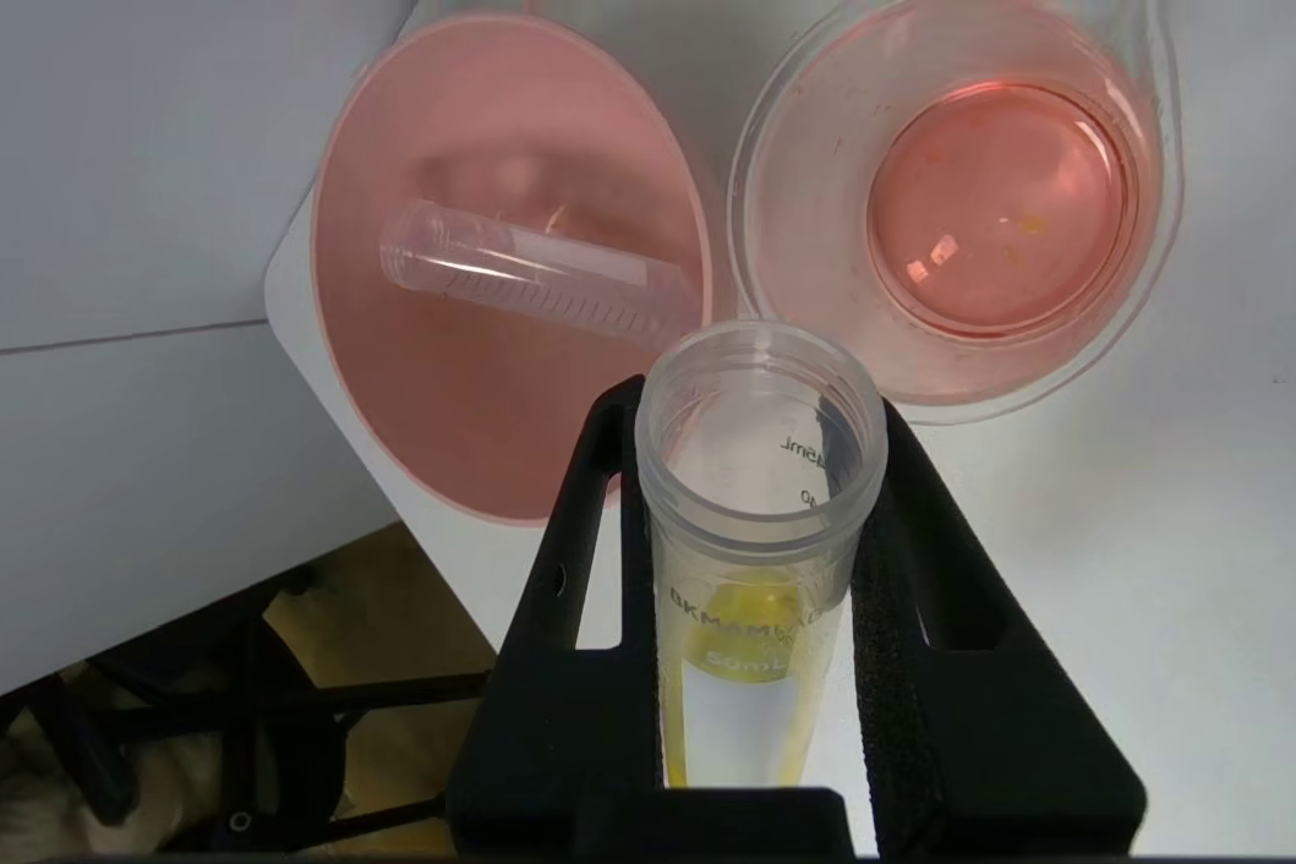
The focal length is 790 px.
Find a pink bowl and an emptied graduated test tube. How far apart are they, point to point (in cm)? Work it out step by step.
Pink bowl: at (503, 126), depth ≈ 27.0 cm
Emptied graduated test tube: at (460, 255), depth ≈ 27.1 cm
Difference in the image plane ≈ 4.6 cm
Depth difference = 27.1 - 27.0 = 0.1 cm
Straight-line distance = √(difference in the image plane² + depth difference²) = √(4.6² + 0.1²) = 4.6 cm
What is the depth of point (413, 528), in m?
0.394
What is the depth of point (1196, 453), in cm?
22.7
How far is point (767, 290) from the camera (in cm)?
28.0
